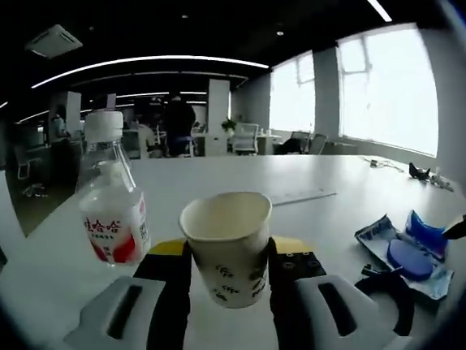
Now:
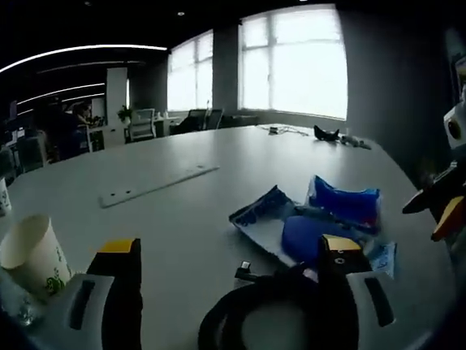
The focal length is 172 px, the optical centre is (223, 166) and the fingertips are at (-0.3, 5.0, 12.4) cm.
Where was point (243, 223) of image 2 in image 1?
[363, 239]
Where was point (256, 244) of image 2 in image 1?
[373, 253]
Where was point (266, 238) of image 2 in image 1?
[379, 251]
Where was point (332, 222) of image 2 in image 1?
[418, 248]
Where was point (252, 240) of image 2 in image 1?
[371, 251]
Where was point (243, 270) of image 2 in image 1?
[367, 268]
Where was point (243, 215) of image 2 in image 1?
[364, 233]
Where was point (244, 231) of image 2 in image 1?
[365, 244]
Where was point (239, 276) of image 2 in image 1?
[365, 271]
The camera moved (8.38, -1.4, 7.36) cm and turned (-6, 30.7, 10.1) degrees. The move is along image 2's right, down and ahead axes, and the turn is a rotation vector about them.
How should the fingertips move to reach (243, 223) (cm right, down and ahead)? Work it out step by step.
Same point in image 1: (363, 239)
Lens distortion: too large to triangulate
Depth ≈ 21.0 cm
Right of the camera ≈ 2.5 cm
Down from the camera ≈ 7.3 cm
Offset = (right, down, depth) - fingertips = (2.5, 7.3, 21.0) - (-0.3, 5.0, 12.4) = (2.8, 2.3, 8.6) cm
Between the fingers? no
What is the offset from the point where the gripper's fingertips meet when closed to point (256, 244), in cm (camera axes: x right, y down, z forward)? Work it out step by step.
Same point in image 1: (373, 253)
Lens distortion: too large to triangulate
Depth ≈ 17.3 cm
Right of the camera ≈ 3.6 cm
Down from the camera ≈ 8.5 cm
Offset = (right, down, depth) - fingertips = (3.6, 8.5, 17.3) - (-0.3, 5.0, 12.4) = (3.9, 3.5, 4.9) cm
Between the fingers? no
